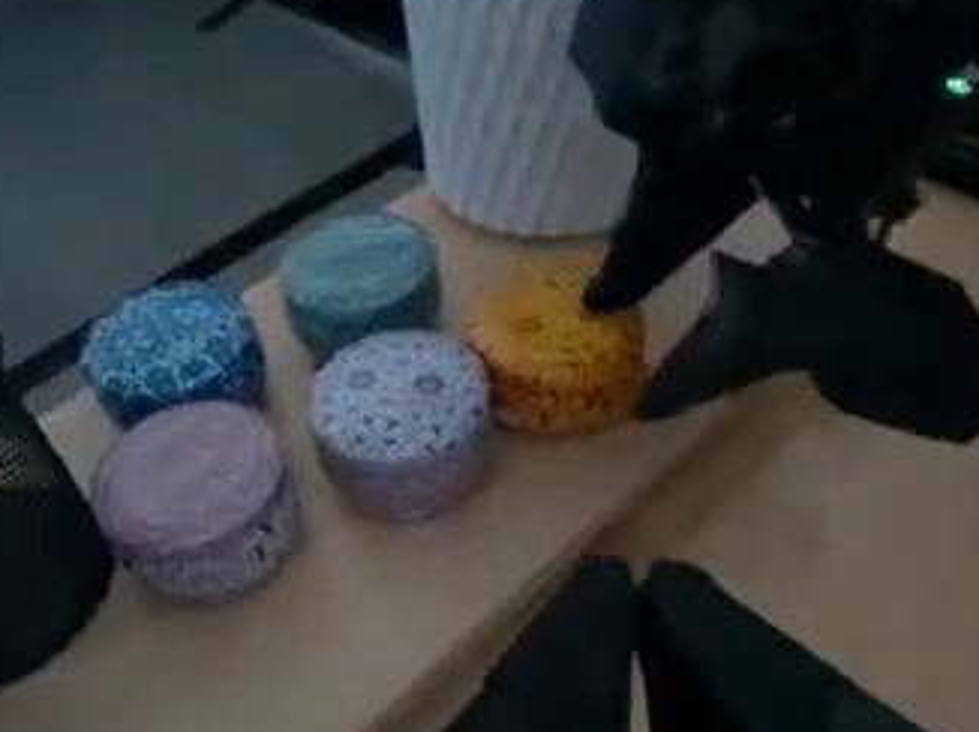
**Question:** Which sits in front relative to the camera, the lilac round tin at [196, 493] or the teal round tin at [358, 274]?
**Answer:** lilac round tin

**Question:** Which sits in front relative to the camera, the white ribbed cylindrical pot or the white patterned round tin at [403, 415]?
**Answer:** white patterned round tin

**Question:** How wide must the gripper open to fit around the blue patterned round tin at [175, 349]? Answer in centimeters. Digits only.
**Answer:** 6.4

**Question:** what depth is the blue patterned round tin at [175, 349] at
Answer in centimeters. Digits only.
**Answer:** 35.0

